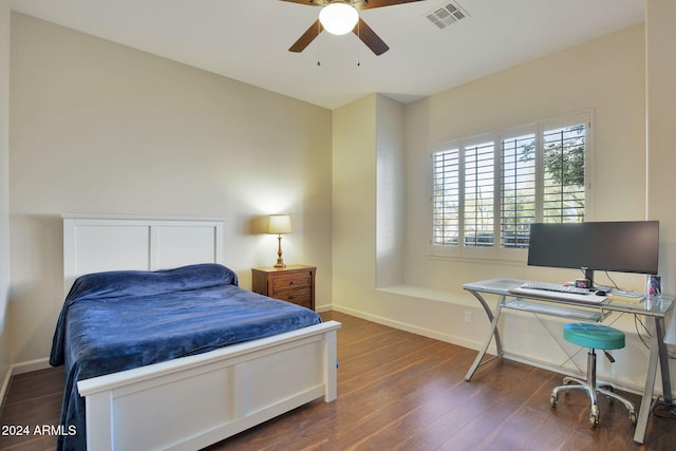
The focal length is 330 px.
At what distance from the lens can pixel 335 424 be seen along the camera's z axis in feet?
6.88

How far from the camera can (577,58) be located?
3.25 meters

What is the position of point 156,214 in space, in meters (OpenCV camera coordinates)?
(-1.89, -0.11, 3.47)

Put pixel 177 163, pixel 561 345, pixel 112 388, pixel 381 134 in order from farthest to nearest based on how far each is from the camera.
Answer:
pixel 381 134, pixel 177 163, pixel 561 345, pixel 112 388

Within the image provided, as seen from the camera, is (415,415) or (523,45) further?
(523,45)

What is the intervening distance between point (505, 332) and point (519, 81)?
105 inches

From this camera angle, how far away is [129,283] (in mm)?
2850

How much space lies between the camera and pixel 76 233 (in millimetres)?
2916

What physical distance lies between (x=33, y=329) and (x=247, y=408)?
7.45 ft

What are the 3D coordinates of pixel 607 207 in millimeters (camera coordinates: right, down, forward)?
(2475, -165, 3057)

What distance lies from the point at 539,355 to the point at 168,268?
11.9 ft

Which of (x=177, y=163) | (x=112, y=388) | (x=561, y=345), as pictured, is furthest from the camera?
(x=177, y=163)

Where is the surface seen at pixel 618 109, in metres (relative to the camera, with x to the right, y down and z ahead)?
(2.54, -1.05, 3.01)

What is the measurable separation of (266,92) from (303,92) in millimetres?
483

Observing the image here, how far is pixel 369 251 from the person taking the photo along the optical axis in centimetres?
451

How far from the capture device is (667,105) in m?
2.39

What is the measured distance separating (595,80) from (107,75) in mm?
4640

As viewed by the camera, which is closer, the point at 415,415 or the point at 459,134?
the point at 415,415

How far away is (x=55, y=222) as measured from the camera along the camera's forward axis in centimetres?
293

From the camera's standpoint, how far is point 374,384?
2.62 metres

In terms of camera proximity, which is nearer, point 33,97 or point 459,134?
point 33,97

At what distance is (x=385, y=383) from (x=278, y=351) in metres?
1.03

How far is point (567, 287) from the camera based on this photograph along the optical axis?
246 cm
